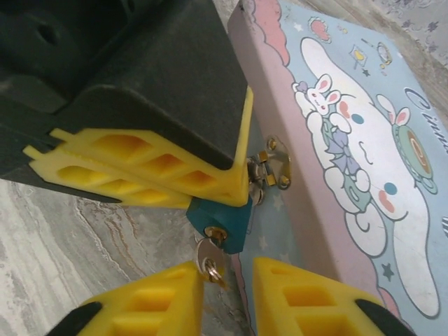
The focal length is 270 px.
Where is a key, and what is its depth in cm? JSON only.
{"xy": [208, 255], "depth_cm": 8.6}
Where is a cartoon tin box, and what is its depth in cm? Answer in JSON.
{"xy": [361, 218], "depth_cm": 10.7}
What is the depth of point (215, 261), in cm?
8.6
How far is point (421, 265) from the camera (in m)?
0.108
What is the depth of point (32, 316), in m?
0.120
